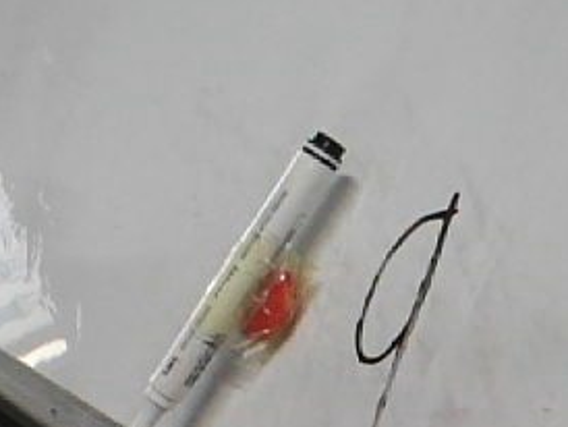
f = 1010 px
Of pixel (245,295) and pixel (550,382), the one nearer the lens is pixel (550,382).
The camera sees pixel (287,347) at a depth of 15 in.
The image puts pixel (48,19) at a depth of 25 in.
The straight-line distance between pixel (197,264) and pixel (287,347) is 3 in.
Seen from the camera, pixel (197,264) lies at a depth of 17 in.
Taking depth into account, pixel (560,285) and pixel (245,295) are 5 in apart.
